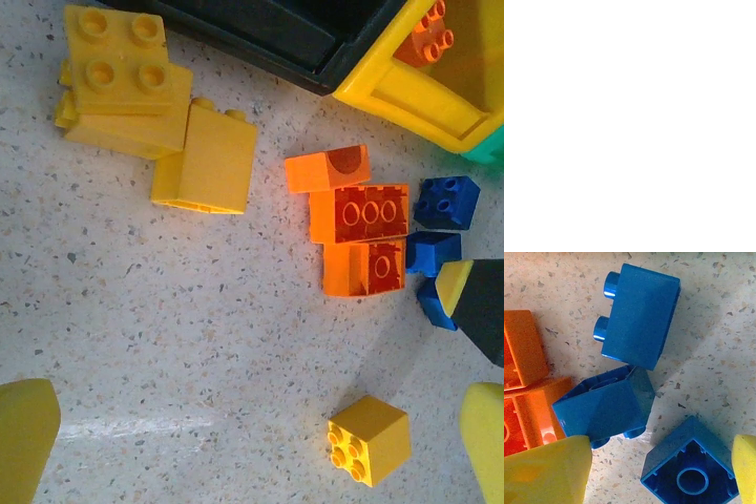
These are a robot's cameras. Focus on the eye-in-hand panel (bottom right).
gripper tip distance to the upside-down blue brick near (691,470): 26 mm
